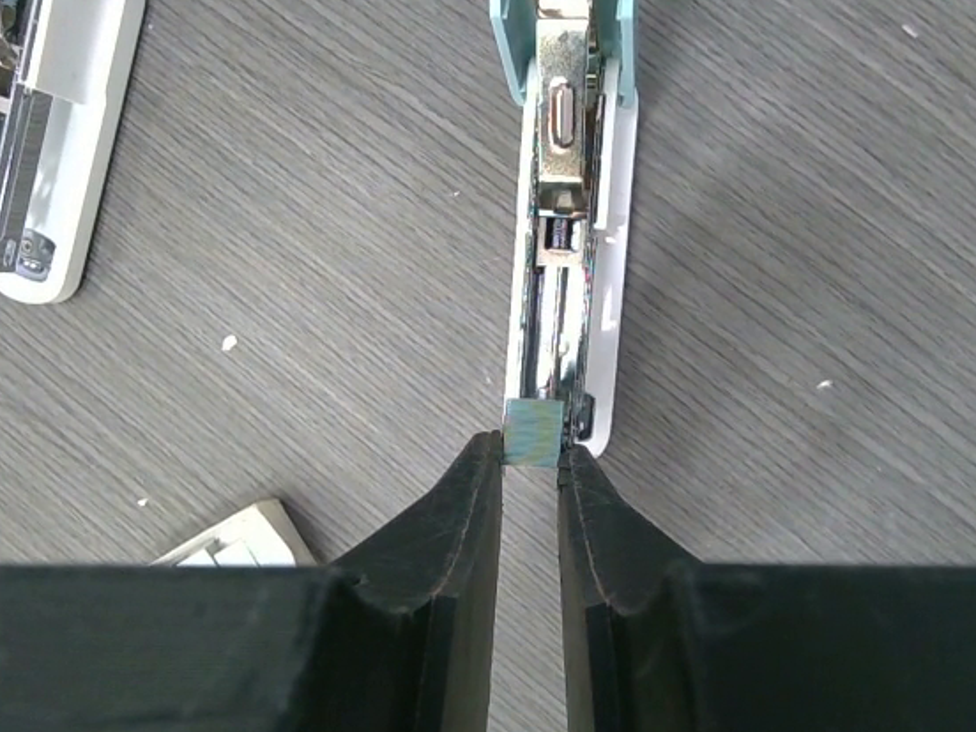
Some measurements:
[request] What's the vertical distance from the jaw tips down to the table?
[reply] 4.8 cm
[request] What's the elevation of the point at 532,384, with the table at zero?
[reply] 3.1 cm
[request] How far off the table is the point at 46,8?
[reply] 2.7 cm
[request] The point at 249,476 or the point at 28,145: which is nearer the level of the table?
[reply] the point at 249,476
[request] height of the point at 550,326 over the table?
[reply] 2.8 cm
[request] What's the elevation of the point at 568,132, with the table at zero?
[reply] 3.8 cm
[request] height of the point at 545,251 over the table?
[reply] 2.6 cm
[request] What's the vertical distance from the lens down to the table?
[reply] 19.2 cm
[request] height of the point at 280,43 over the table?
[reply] 0.0 cm
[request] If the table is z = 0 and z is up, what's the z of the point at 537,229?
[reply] 2.6 cm
